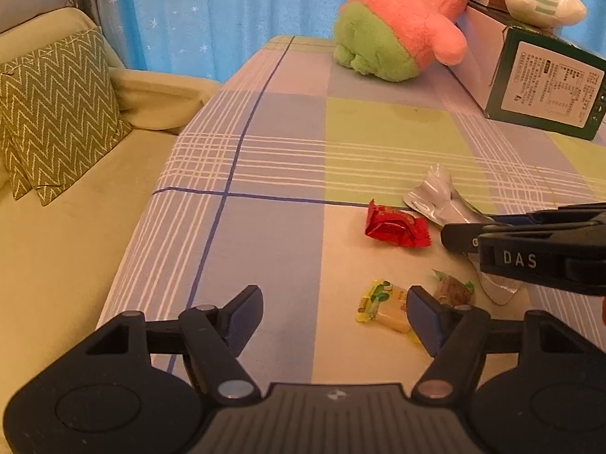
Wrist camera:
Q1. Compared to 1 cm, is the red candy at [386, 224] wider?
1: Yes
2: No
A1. 1

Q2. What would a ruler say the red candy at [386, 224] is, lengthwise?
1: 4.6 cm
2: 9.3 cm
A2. 1

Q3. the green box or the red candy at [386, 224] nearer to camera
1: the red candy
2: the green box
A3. 1

